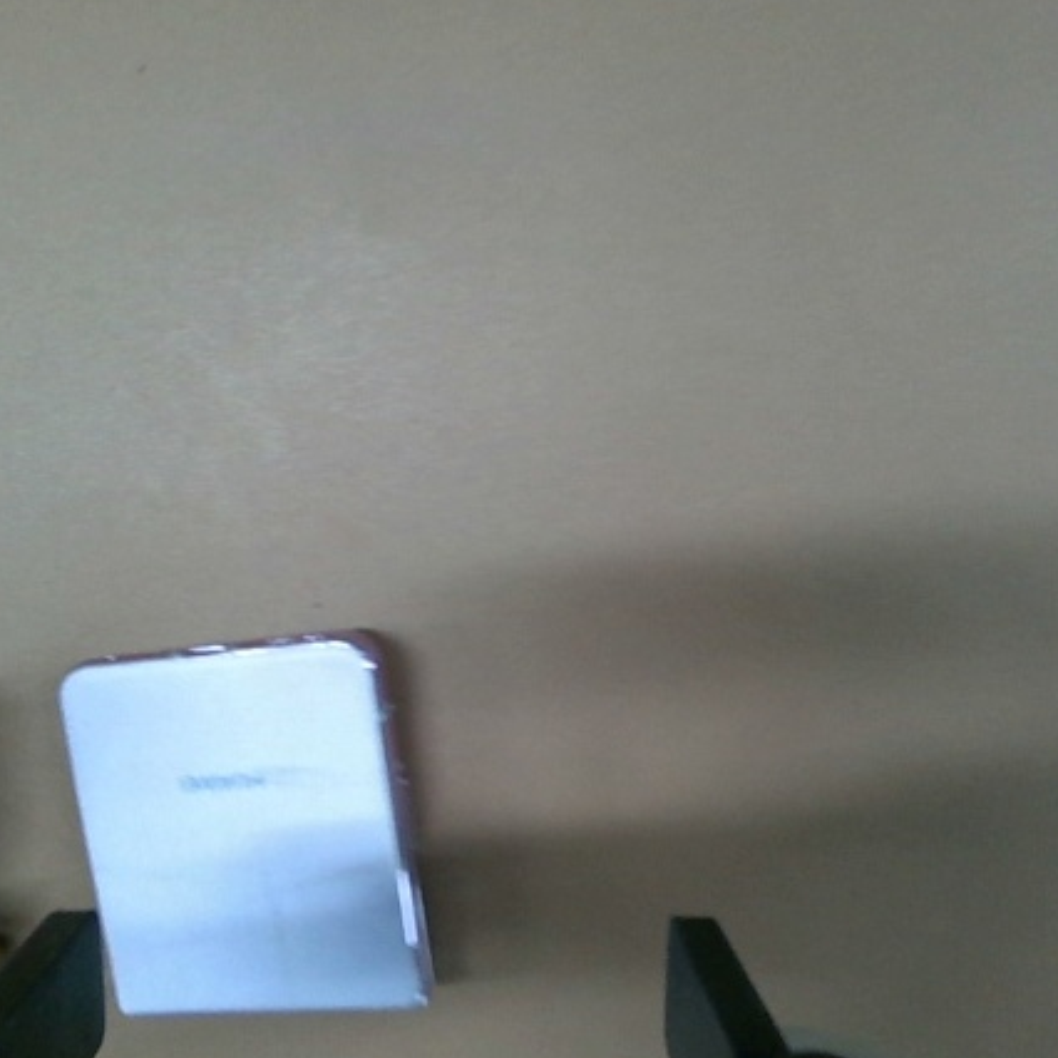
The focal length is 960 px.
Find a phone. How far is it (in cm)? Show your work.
Location: (234, 768)
Endpoints: (219, 647), (271, 1008)
Size in the image = √((271 − 219)² + (1008 − 647)²) = 365 px
Physical size ≈ 8.4 cm
Depth = focal length × physical size ÷ size in the image = 960 × 8.4 ÷ 365 = 22.1 cm
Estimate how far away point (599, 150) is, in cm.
19.9
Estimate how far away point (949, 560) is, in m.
0.200
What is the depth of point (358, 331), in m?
0.211
